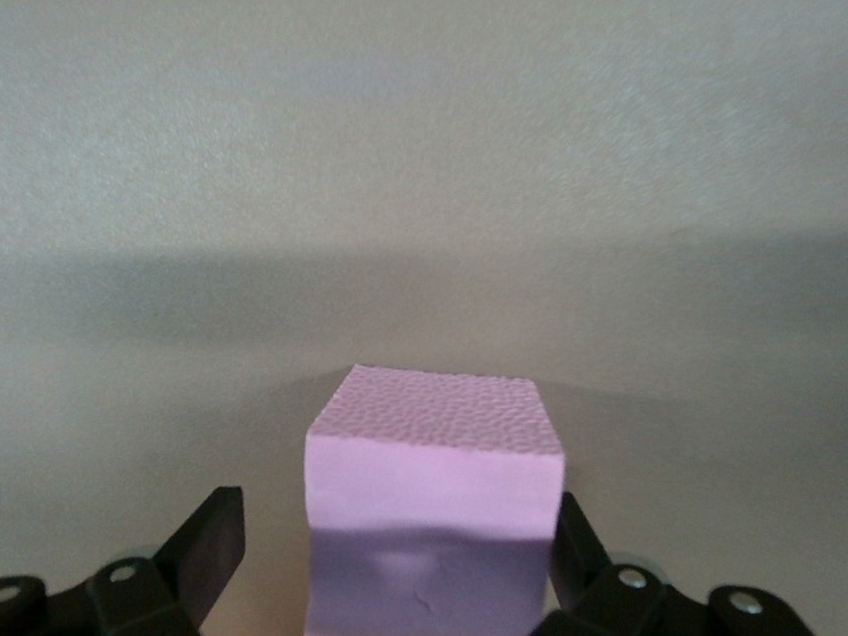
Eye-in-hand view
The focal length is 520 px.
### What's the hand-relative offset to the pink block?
right: 1 centimetre, up: 3 centimetres, back: 4 centimetres

